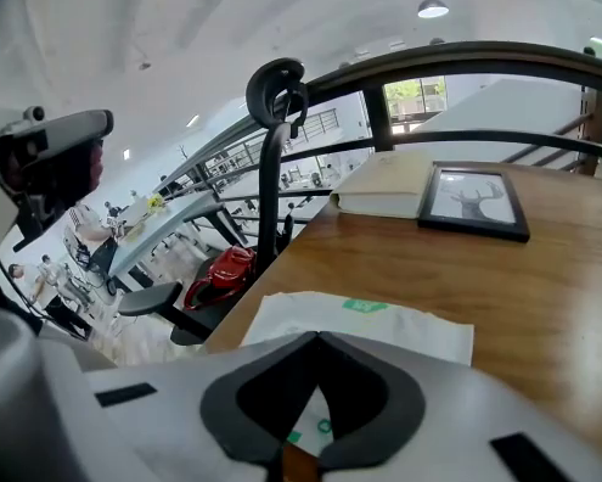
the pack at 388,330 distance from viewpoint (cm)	12.1
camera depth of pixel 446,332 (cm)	10.1
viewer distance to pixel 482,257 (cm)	15.3
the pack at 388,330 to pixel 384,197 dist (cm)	20.4
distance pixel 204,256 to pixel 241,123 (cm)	205.6
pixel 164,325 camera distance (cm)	161.1
